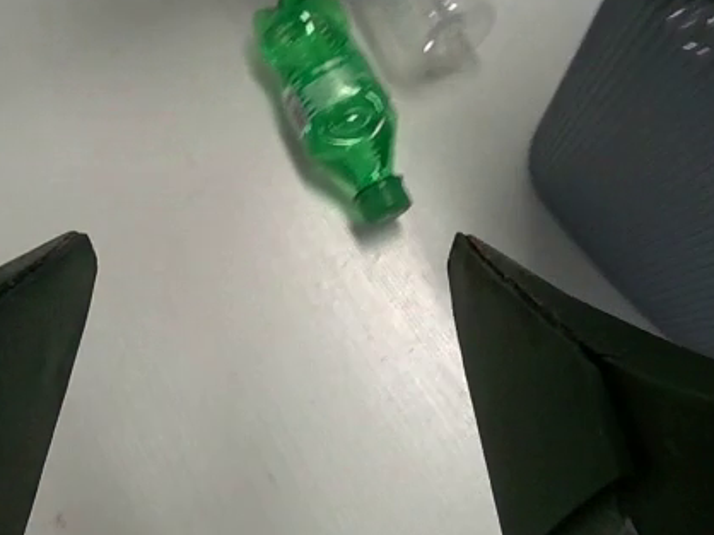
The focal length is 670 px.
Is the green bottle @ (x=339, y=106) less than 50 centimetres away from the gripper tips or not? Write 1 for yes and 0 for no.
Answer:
1
